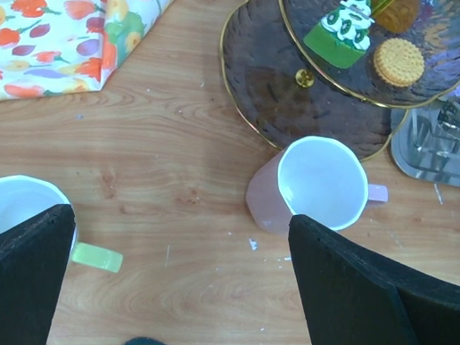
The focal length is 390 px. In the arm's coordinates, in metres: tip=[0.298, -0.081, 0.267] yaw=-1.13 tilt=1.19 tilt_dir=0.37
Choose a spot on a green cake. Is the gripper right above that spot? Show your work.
Green cake: at (337, 38)
Going straight down, the gripper lands at: (137, 266)
Offset right in the picture ≈ 0.148 m
Offset up in the picture ≈ 0.182 m
Picture right, in the arm's axes = (cos(yaw), sin(yaw)) = (cos(-1.13), sin(-1.13)) = (0.427, -0.904)
Picture up, in the arm's axes = (-sin(yaw), cos(yaw)) = (0.904, 0.427)
Move = offset right × picture right + offset up × picture up = 0.148 × (0.427, -0.904) + 0.182 × (0.904, 0.427) = (0.228, -0.056) m
New position = tip + move = (0.298, -0.081) + (0.228, -0.056) = (0.526, -0.137) m
Length of the move = √(0.228² + (-0.056)²) = 0.235 m
Lined up (within 0.02 m)? 0.235 ≥ 0.02, so no
